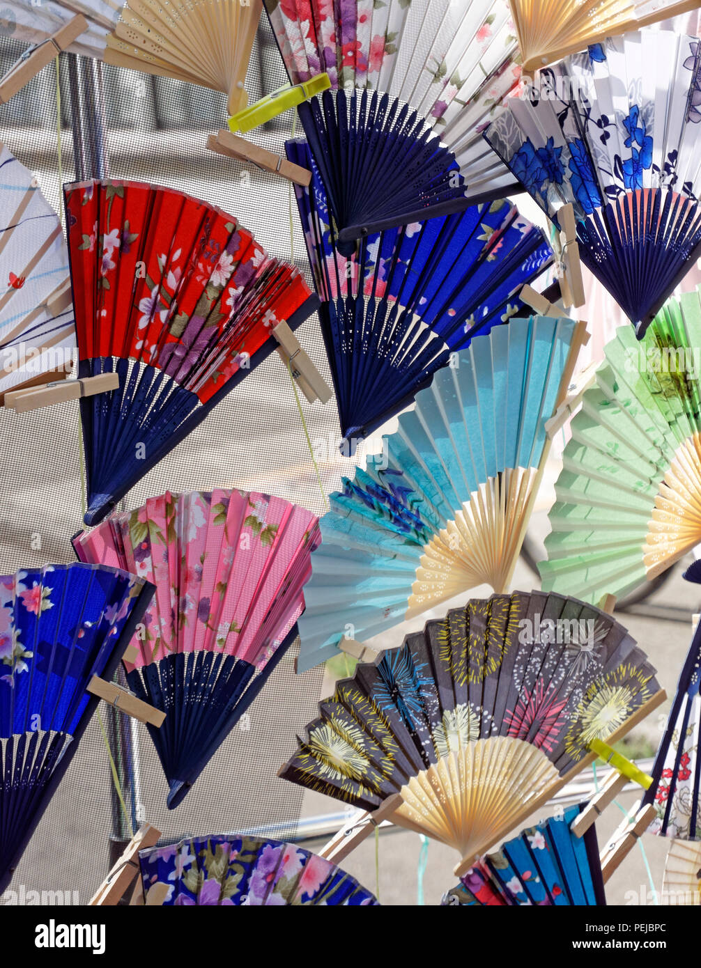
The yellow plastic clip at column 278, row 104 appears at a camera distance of 97 centimetres.
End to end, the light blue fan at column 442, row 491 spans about 32 centimetres.
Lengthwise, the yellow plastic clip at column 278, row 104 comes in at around 7 centimetres.
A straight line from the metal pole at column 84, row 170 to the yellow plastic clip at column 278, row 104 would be 14 centimetres long.
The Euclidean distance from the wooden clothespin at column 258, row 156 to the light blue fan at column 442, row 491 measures 27 centimetres.
